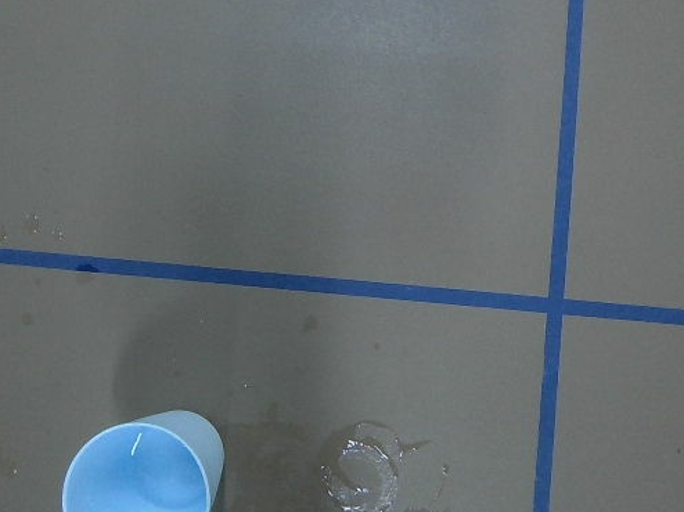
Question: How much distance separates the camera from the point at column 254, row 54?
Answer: 41.6 centimetres.

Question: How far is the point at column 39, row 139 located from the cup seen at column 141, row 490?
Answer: About 23.6 centimetres, straight-line.

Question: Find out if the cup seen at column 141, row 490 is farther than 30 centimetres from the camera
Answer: yes

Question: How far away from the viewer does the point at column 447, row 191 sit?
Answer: It's roughly 41.1 centimetres from the lens.

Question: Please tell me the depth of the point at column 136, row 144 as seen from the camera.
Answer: 41.7 centimetres or so.

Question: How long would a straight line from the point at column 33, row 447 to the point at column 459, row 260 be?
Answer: Estimated: 29.8 centimetres.

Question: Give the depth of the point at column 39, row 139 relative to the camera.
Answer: Looks like 41.9 centimetres.

